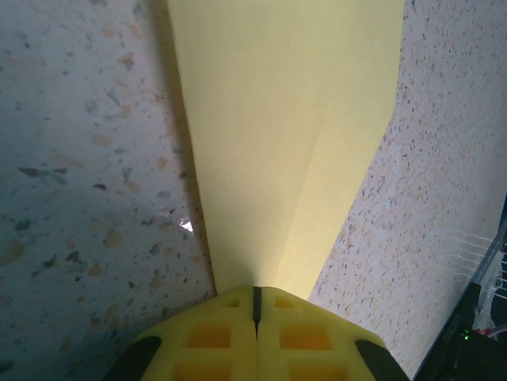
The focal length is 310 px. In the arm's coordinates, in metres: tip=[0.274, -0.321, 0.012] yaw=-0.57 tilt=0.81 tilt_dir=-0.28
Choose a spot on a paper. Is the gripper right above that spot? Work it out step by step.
Paper: pixel (289, 79)
Going straight down, the gripper lands at: (250, 298)
Gap right in the image: about 0.013 m
Gap up in the image: about 0.064 m
Image right, in the arm's axes = (cos(yaw), sin(yaw)) = (cos(-0.57), sin(-0.57)) = (0.842, -0.540)
Image up, in the arm's axes = (-sin(yaw), cos(yaw)) = (0.540, 0.842)
Move = gap right * image right + gap up * image up = 0.013 * (0.842, -0.540) + 0.064 * (0.540, 0.842) = (0.046, 0.047) m
Target = tip + move = (0.274, -0.321) + (0.046, 0.047) = (0.320, -0.274) m
Length of the move = sqrt(0.046^2 + 0.047^2) = 0.066 m
Lined up (within 0.02 m)? 0.066 >= 0.02, so no
